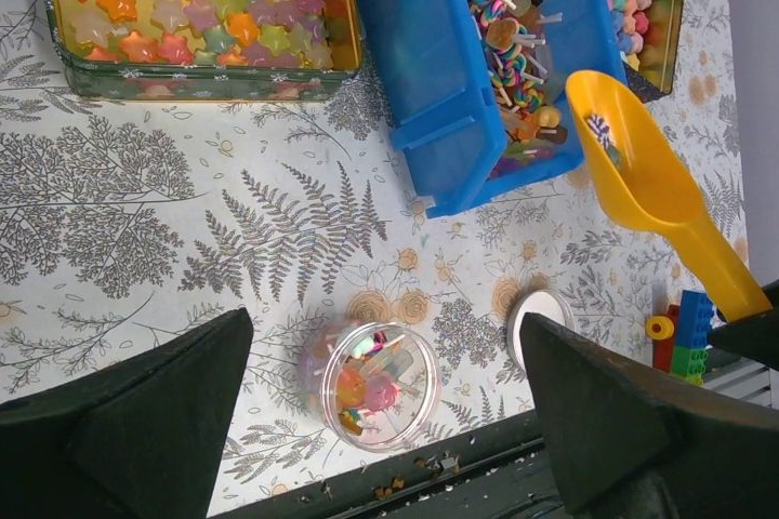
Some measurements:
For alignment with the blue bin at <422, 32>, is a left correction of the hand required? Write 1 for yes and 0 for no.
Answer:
0
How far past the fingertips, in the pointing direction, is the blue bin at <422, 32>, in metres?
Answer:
around 0.234 m
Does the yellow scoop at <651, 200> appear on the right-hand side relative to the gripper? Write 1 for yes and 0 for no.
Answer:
1
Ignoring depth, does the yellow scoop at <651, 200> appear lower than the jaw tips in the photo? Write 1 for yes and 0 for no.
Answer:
0
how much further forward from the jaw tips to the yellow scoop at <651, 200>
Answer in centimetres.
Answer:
around 14.5 cm
